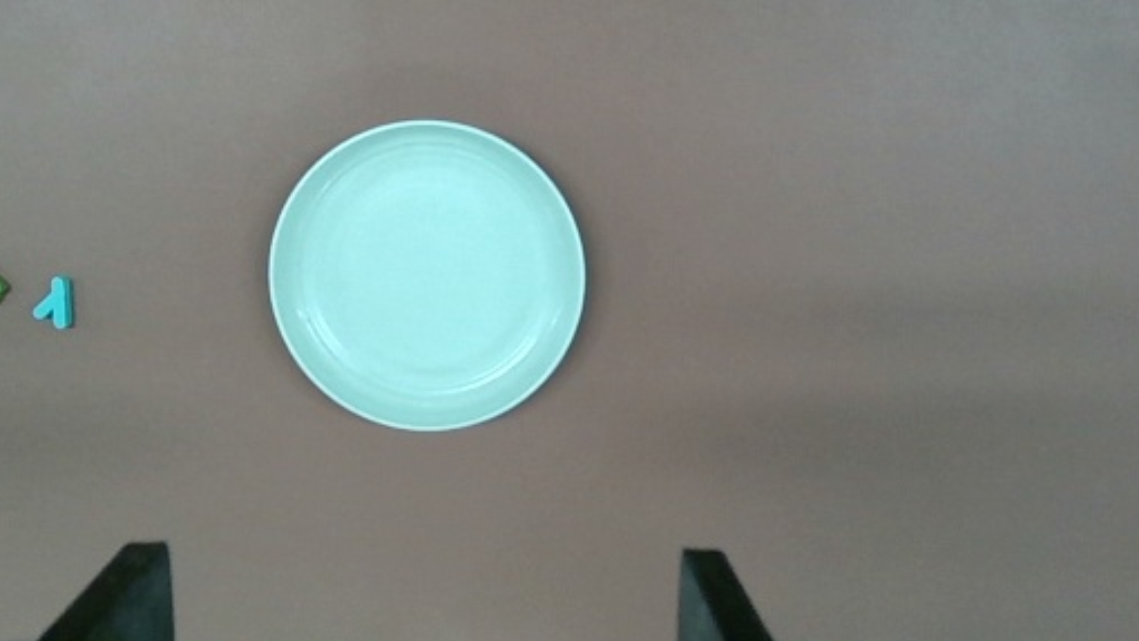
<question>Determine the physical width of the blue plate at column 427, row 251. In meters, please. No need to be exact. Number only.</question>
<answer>0.20</answer>
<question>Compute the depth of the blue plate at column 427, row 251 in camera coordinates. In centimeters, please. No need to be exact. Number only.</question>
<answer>56</answer>
